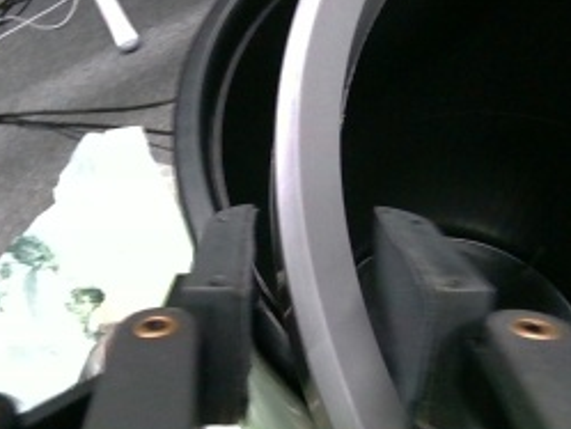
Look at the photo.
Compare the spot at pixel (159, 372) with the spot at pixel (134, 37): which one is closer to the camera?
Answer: spot at pixel (159, 372)
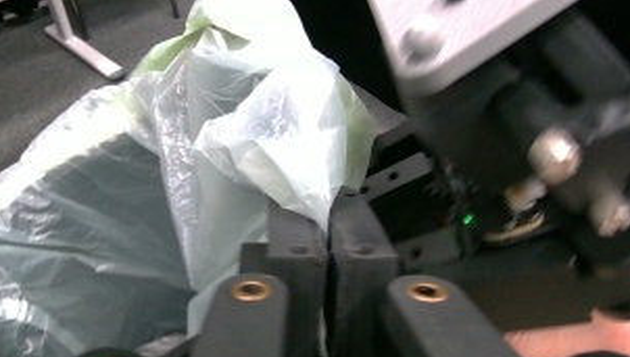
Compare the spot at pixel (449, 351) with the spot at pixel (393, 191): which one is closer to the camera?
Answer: spot at pixel (449, 351)
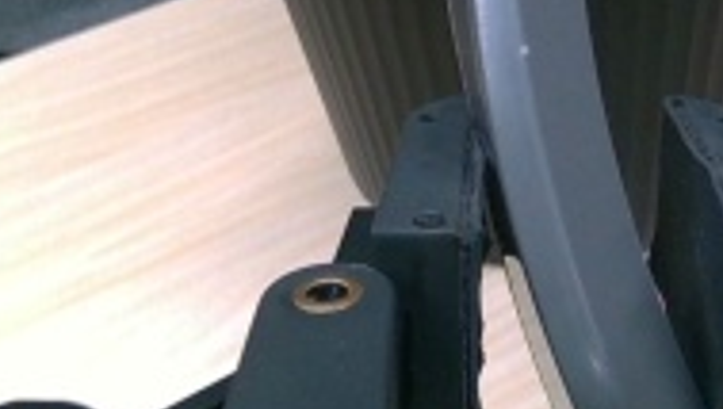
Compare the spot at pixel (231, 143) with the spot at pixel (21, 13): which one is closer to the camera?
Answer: spot at pixel (231, 143)
